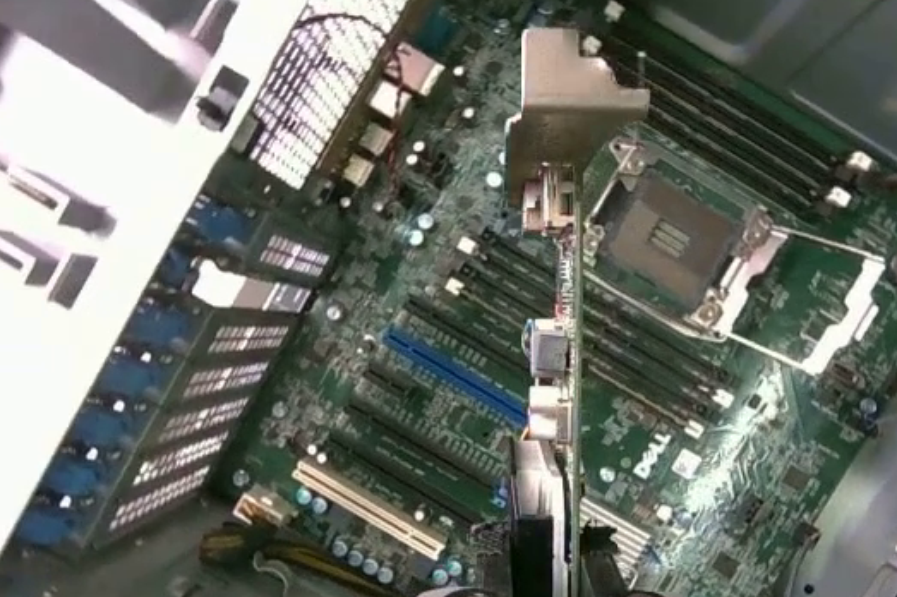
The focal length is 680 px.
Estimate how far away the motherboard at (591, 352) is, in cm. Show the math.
True size ≈ 30.8 cm
Edge pixels: (321, 197), (832, 491)
Size in the image = √((832 - 321)² + (491 - 197)²) = 590 px
Depth = focal length × true size / size in the image = 680 × 30.8 / 590 = 35.5 cm
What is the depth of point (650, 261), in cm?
34.9
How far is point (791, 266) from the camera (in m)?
0.352
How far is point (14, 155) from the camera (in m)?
0.363
